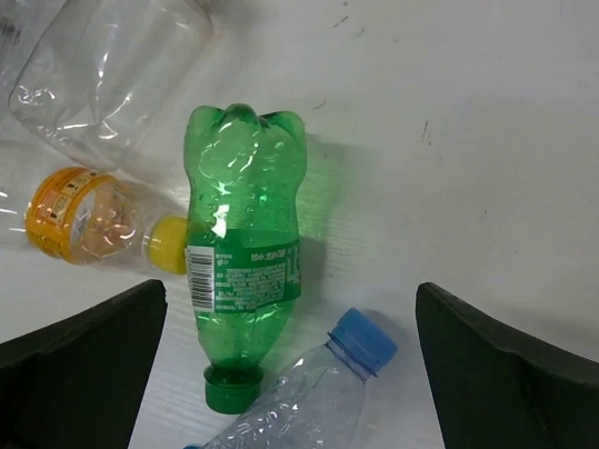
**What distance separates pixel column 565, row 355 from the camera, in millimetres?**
84

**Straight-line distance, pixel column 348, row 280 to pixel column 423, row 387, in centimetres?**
6.8

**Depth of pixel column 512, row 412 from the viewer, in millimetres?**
77

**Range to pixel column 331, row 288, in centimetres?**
24.4

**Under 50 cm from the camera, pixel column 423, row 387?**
Yes

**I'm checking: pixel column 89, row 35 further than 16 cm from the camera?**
Yes

